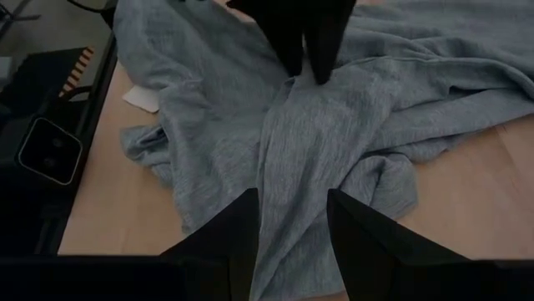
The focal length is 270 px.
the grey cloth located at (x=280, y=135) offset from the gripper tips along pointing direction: 8.2 centimeters
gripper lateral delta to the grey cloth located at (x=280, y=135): 0.2 centimeters to the left
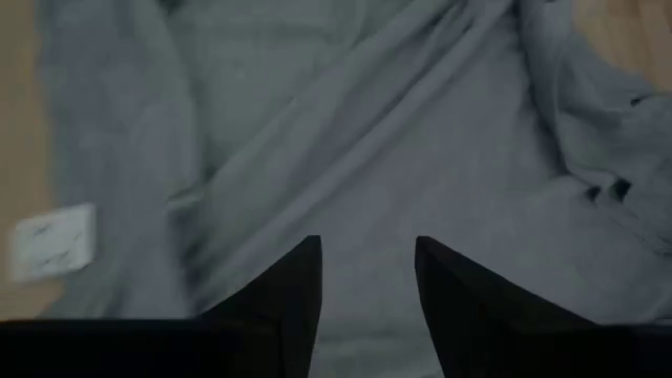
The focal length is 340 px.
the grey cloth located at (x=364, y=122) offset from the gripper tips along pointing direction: 12.9 centimeters
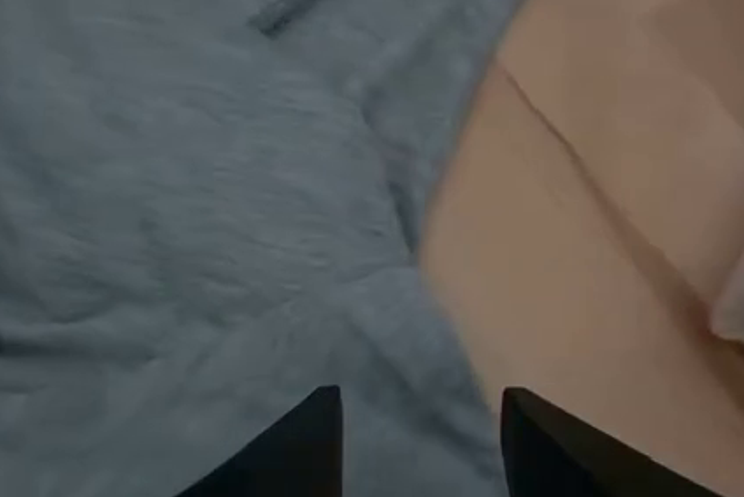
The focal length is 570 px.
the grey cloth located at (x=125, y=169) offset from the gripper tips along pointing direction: 8.3 centimeters
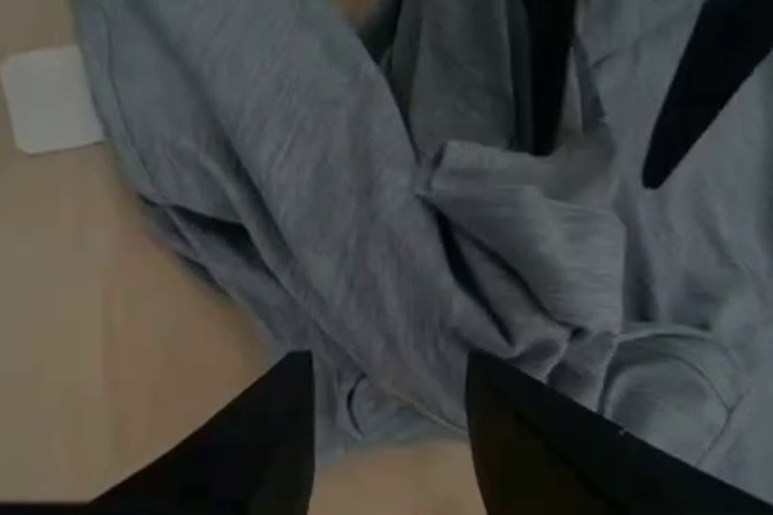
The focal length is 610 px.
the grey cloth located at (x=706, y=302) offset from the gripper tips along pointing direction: 12.6 centimeters
